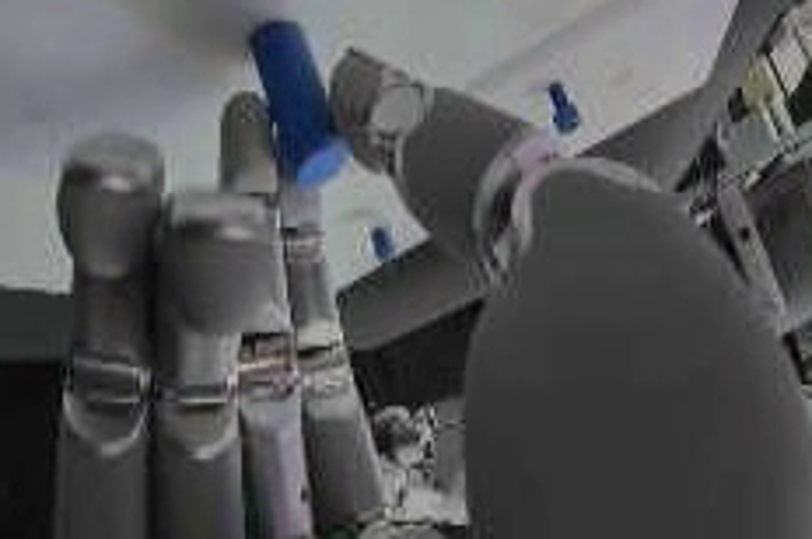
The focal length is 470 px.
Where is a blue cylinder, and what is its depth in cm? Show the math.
Pixel: (306, 138)
Edge pixels: (267, 22), (322, 181)
Apparent span = √((322 - 267)² + (181 - 22)²) = 168 px
True span ≈ 4.0 cm
Depth = focal length · true span / apparent span = 470 · 4.0 / 168 = 11.2 cm
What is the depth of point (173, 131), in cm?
15.6
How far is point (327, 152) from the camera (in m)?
0.114
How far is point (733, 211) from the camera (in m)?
1.097
